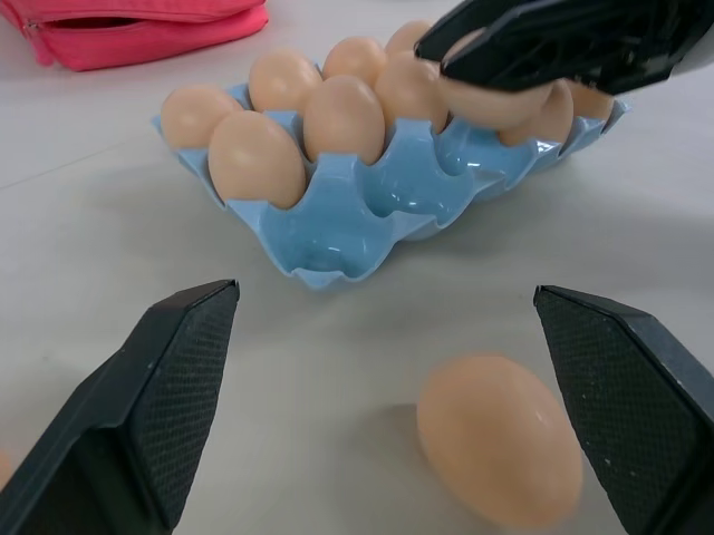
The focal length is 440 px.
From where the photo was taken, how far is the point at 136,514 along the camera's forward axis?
6.1 cm

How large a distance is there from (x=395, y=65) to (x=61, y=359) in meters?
0.190

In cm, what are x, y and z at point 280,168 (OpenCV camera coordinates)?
(-3.0, -4.1, 17.7)

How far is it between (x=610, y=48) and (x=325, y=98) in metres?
0.111

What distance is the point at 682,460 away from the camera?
5.9cm

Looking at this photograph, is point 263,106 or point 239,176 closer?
point 239,176

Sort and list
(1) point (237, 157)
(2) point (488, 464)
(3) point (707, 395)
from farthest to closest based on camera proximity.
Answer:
(1) point (237, 157) → (2) point (488, 464) → (3) point (707, 395)

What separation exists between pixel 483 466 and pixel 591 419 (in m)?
0.036

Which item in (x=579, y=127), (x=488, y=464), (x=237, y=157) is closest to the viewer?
(x=488, y=464)

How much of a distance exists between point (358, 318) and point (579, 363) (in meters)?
0.098

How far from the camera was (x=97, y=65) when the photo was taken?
0.306 m

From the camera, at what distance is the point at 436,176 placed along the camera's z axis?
0.194 m

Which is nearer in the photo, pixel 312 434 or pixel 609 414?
pixel 609 414

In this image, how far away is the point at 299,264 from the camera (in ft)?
0.583

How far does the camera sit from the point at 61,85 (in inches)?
11.65

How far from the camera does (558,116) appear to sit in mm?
206

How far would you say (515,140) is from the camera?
0.209 meters

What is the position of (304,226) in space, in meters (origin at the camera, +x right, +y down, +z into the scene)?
(-0.021, -0.017, 0.179)

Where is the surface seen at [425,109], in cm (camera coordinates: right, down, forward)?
(3.4, -7.7, 21.0)

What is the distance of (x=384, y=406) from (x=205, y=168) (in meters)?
0.122

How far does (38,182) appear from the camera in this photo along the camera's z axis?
223mm

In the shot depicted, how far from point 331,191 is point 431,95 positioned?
0.257 ft

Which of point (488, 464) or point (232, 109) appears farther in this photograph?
point (232, 109)
